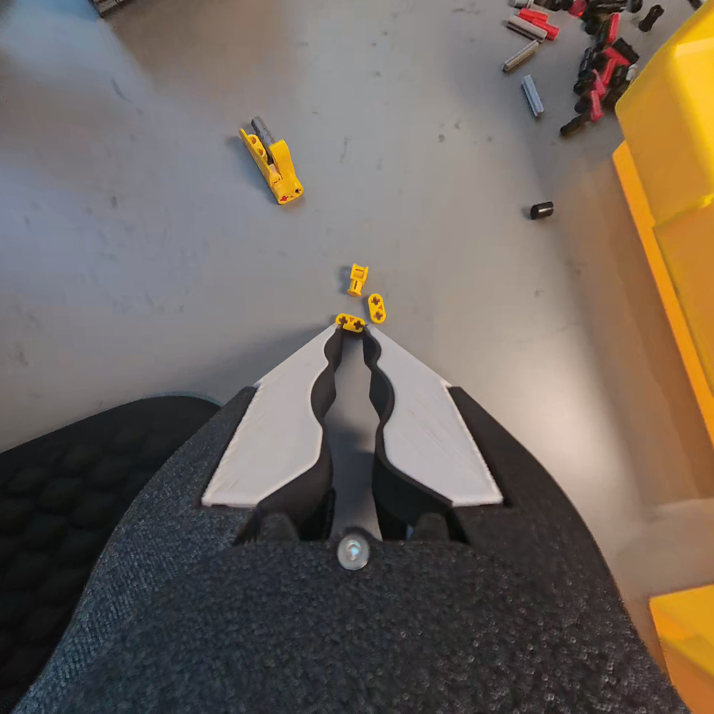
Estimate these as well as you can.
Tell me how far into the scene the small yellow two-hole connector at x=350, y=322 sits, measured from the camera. 15.3 cm
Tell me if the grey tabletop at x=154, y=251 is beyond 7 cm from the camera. yes
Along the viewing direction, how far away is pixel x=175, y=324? 15.8 cm
